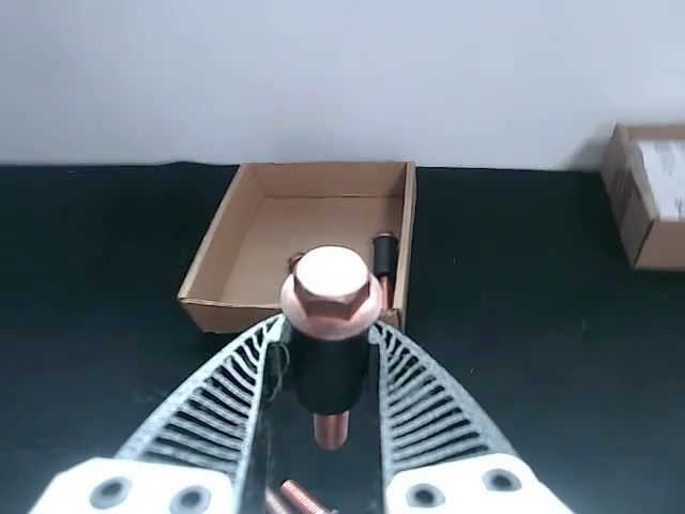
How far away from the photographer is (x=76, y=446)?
0.34m

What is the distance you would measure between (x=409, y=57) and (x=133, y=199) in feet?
1.13

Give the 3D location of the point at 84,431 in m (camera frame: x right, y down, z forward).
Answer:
(-0.184, 0.129, 0.350)

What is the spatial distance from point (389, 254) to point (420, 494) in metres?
0.32

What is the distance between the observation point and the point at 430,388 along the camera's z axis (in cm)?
10.0

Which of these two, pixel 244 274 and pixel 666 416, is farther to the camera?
pixel 244 274

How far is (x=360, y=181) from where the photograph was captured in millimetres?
457

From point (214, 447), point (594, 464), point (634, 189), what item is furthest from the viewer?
point (634, 189)

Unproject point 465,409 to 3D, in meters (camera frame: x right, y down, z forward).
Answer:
(0.024, 0.030, 0.093)

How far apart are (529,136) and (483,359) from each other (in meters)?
0.20

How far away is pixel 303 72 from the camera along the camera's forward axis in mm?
429

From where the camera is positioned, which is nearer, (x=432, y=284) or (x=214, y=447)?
(x=214, y=447)

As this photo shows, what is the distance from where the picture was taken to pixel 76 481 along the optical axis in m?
0.07

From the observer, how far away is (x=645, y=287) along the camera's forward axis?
341 millimetres

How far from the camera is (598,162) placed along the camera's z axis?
1.381 feet

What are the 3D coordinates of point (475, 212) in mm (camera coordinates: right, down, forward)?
(121, -34, 432)

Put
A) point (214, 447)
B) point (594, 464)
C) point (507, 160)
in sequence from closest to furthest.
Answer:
point (214, 447) < point (594, 464) < point (507, 160)

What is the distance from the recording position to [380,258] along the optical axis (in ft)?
1.27

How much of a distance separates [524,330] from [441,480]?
28.6cm

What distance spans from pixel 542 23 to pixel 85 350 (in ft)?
1.43

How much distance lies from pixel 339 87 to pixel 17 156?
17.13 inches

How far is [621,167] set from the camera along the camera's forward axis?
36.7 centimetres

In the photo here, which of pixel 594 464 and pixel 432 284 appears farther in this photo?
pixel 432 284
